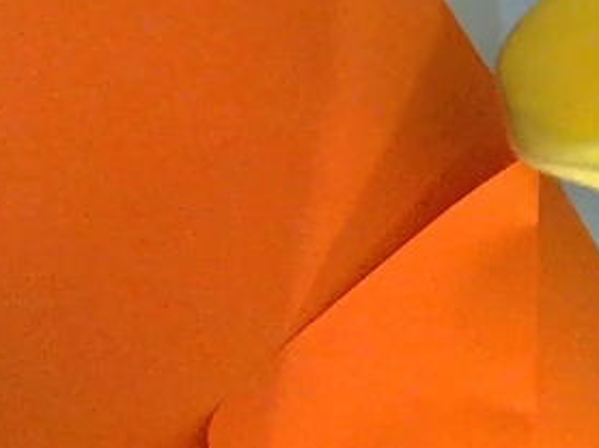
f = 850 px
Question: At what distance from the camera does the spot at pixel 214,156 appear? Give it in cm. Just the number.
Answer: 10.8

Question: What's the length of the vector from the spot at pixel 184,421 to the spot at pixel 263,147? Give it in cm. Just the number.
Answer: 3.7

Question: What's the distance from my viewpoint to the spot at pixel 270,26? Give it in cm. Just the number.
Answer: 11.7

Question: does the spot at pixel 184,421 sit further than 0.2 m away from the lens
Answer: nope

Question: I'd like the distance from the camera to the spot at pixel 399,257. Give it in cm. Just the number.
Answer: 11.7

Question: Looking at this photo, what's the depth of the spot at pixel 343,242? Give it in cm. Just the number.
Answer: 11.5

